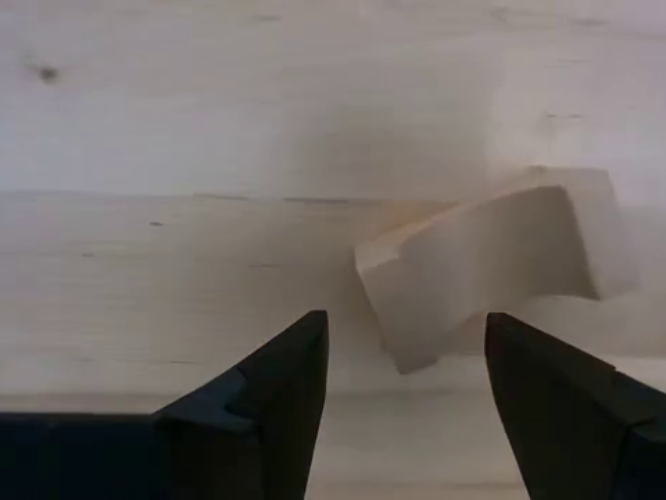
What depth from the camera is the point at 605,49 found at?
0.119m

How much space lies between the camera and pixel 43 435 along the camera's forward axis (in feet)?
0.119

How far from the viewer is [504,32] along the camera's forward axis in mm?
119

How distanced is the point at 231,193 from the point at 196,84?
0.031 metres

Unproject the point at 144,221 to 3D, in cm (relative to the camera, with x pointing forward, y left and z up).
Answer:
(13.4, 5.5, 0.8)

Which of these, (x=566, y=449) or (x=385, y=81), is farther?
(x=385, y=81)

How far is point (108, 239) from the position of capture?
135 mm

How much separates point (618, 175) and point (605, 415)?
0.303ft

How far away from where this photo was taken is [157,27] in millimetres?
123

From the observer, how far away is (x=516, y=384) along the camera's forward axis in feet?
0.276

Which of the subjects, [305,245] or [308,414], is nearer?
[308,414]

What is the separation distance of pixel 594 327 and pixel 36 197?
0.172 meters

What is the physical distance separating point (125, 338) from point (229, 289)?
3.7 centimetres

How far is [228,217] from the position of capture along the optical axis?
132mm

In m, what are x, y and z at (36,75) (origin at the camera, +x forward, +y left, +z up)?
(0.127, 0.081, 0.048)

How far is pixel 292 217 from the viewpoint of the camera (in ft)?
0.432

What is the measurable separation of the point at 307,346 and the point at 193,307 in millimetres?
66

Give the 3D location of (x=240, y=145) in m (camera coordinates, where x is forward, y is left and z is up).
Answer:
(0.128, 0.026, 0.030)

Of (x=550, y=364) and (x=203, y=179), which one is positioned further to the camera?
(x=203, y=179)

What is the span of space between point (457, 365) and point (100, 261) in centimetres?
11.3

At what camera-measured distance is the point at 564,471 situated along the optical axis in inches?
2.71
